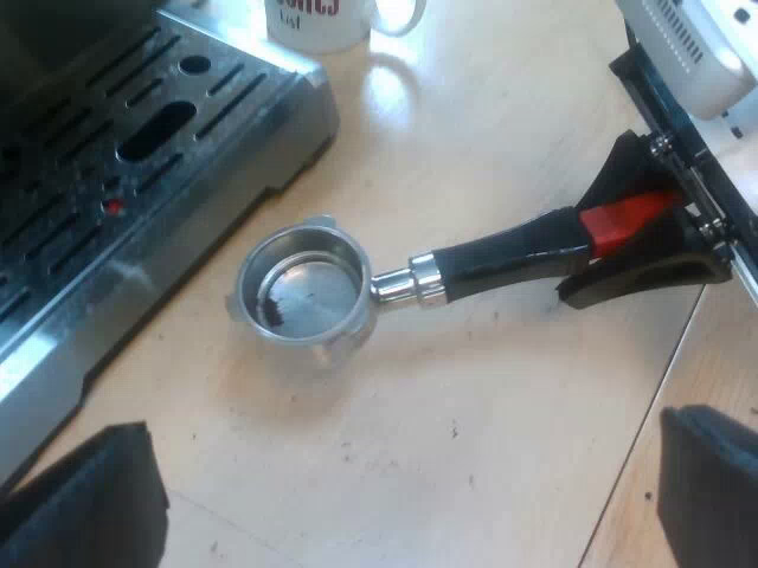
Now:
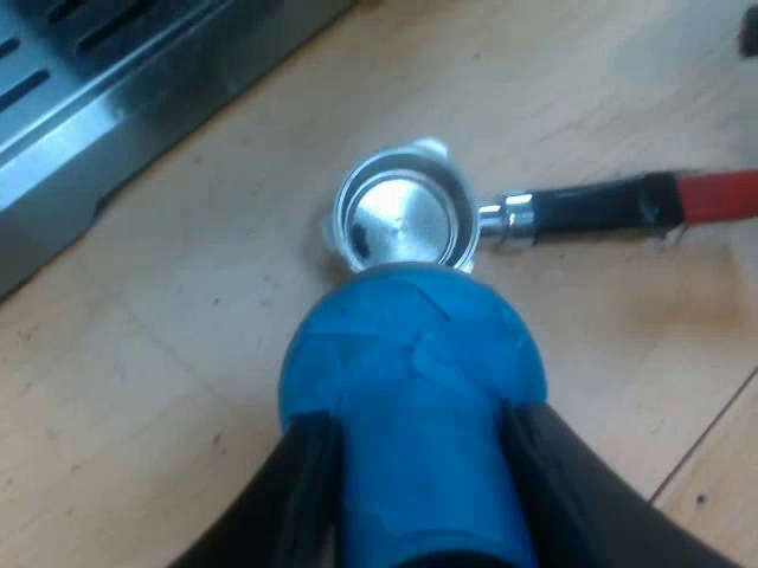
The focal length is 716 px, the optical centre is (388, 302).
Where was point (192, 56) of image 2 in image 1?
[136, 255]
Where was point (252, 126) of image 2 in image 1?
[199, 301]
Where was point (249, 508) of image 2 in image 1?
on the gripper
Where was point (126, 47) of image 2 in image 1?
[86, 261]
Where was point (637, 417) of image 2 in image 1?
[570, 441]
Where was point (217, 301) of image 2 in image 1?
[195, 438]
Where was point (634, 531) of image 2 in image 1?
on the gripper
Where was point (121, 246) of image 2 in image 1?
[110, 416]
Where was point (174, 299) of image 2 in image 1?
[160, 446]
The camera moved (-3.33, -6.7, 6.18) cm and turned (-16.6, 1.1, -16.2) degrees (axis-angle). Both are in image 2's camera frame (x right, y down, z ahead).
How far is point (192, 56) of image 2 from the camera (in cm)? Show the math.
In image 1: (136, 255)
Lens distortion: small
Corrected for the turn = (136, 255) rotated by (16.6, -1.1, 16.2) degrees = (156, -41)
Shift in y = -41 - 56 = -97 px
Pixels from centre = -41 - 302 = -343 px
Depth = (focal length × move down - pixels from centre × move ahead) / shift = (716 × (-6.7) - (-343) × 6.18) / (-97) = (-4797.2 - (-2119.74)) / (-97) = -2677.46 / (-97) = 27.6 cm
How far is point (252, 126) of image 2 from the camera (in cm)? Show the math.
In image 1: (199, 301)
Lens distortion: small
Corrected for the turn = (199, 301) rotated by (16.6, -1.1, 16.2) degrees = (212, 30)
Shift in y = 30 - 126 = -96 px
Pixels from centre = 30 - 302 = -272 px
Depth = (focal length × move down - pixels from centre × move ahead) / shift = (716 × (-6.7) - (-272) × 6.18) / (-96) = (-4797.2 - (-1680.96)) / (-96) = -3116.24 / (-96) = 32.5 cm
